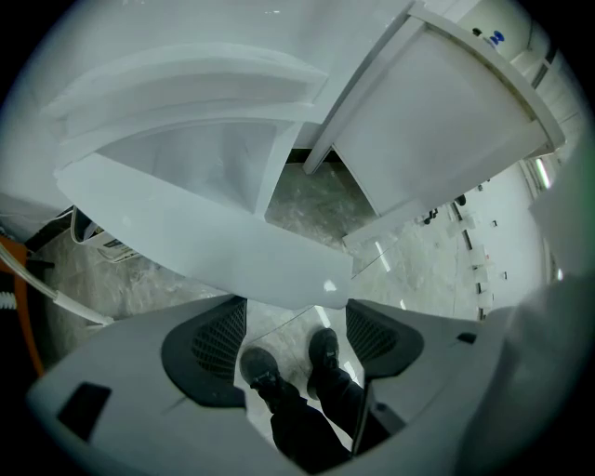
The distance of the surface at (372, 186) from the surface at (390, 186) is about 6.7 centimetres.
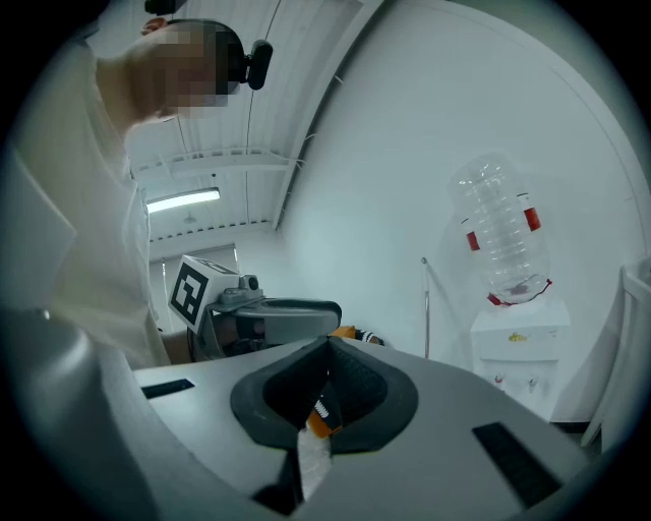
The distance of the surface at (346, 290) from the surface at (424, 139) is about 130.3 centimetres.
